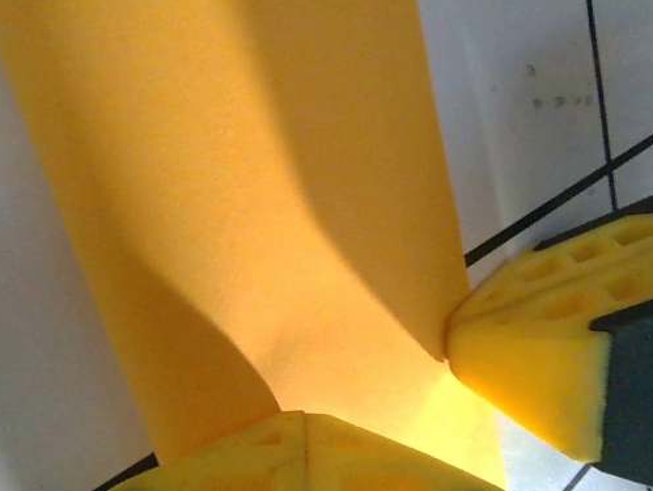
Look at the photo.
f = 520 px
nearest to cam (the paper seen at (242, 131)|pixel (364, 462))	Pixel (364, 462).
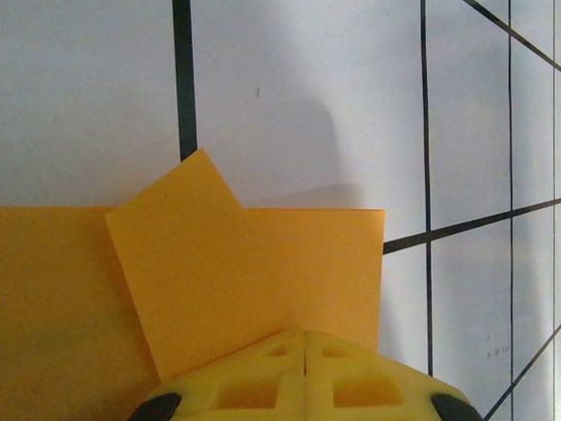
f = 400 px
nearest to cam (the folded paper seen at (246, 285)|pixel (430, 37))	The folded paper seen at (246, 285).
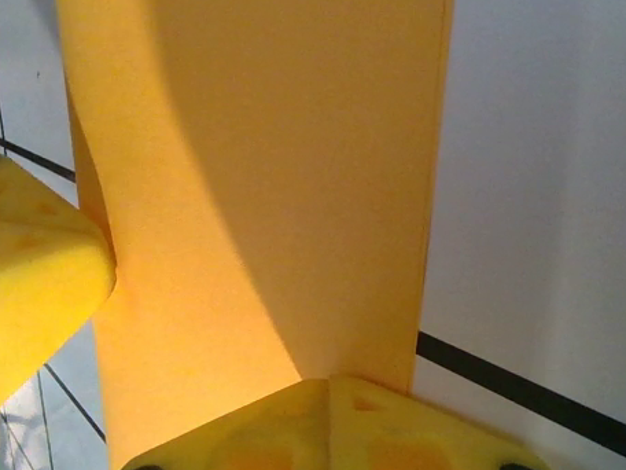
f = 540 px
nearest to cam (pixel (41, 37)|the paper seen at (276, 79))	The paper seen at (276, 79).
